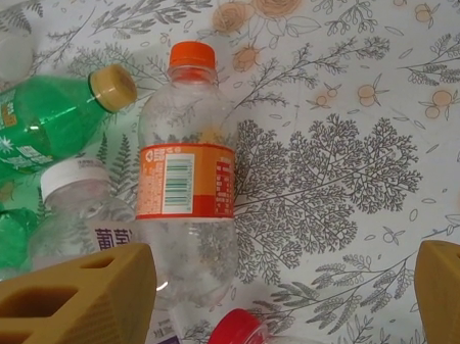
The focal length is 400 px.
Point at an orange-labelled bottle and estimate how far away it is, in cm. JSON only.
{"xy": [185, 183], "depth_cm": 22.0}
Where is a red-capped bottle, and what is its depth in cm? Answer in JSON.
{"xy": [233, 340], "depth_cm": 21.2}
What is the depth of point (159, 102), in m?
0.245
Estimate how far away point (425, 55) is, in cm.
26.5
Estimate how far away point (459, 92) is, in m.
0.254
